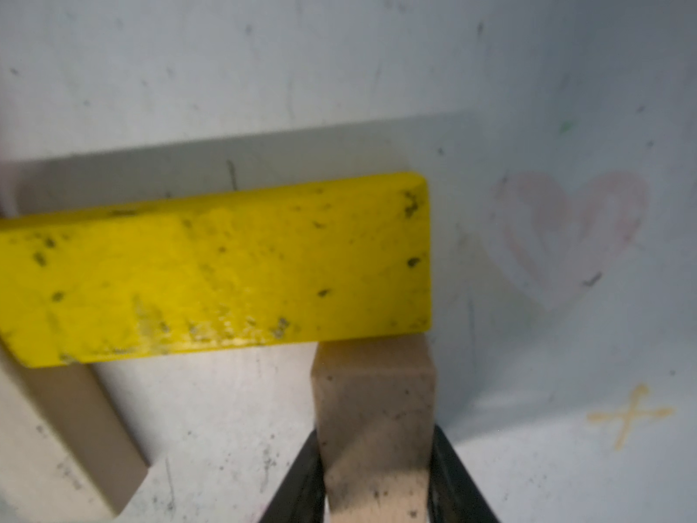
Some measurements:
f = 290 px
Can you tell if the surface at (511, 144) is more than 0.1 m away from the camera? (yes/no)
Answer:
No.
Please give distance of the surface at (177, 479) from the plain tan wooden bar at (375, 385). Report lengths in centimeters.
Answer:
8.9 cm.
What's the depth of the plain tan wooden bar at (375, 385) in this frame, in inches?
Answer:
2.6 in.
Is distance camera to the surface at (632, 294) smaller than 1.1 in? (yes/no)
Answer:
No.
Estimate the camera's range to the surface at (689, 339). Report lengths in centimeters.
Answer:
7.4 cm.
